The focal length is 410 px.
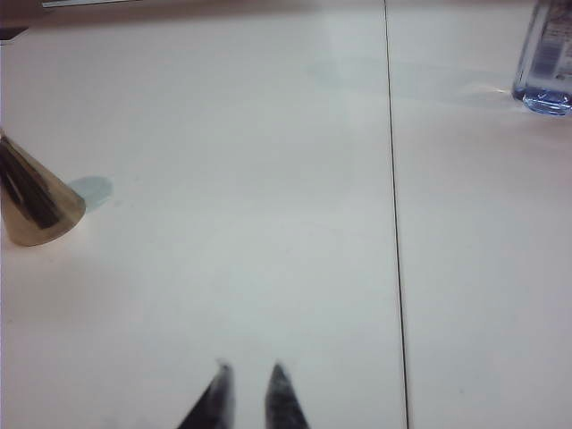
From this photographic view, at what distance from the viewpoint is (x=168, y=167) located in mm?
317

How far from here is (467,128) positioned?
0.31 m

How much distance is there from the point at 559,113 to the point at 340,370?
263 mm

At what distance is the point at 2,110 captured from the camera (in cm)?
42.0

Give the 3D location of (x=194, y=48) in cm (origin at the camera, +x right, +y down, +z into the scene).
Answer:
(-11.5, -19.5, 48.5)

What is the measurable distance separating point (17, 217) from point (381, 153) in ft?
0.82

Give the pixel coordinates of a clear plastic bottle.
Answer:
(547, 63)

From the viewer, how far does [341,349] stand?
19.4cm

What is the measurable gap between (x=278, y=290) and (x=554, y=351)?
0.13 metres

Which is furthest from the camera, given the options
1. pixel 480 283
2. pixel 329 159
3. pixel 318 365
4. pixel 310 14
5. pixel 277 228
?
pixel 310 14

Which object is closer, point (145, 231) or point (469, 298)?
point (469, 298)

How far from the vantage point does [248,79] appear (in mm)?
410

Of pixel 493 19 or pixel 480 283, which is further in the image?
pixel 493 19

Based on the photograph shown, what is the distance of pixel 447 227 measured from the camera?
0.24m

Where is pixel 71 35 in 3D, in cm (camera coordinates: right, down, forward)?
(-30.6, -24.7, 56.6)

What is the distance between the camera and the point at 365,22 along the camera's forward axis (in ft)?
1.59

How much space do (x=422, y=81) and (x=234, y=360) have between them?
11.63 inches

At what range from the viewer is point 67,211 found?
275 millimetres
